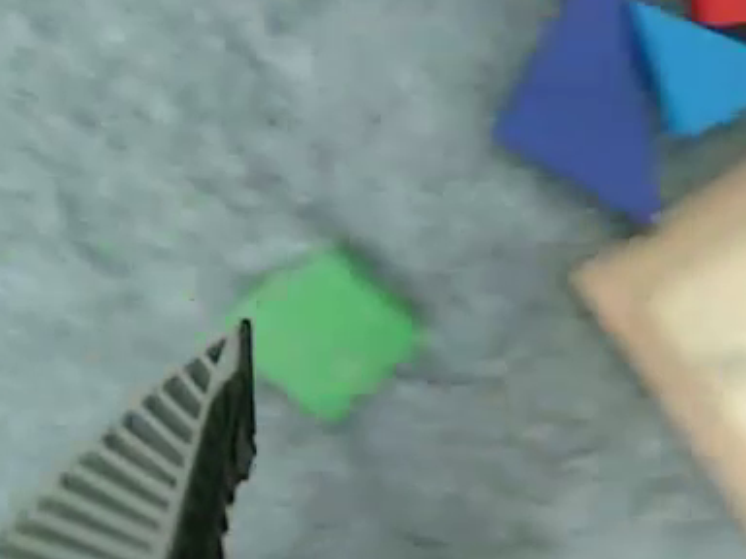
Prompt: Find the true width of the green square. Answer in a sentence.
Response: The breadth of the green square is about 3.9 cm.

Prompt: how far away is the green square from the camera in this shot
Answer in a sentence.
Response: The green square is at a depth of 21.4 cm.

Prompt: In this picture, how far from the camera is the little light blue triangle? Answer in a sentence.
Response: The distance between the camera and the little light blue triangle comes out to 19.8 cm.

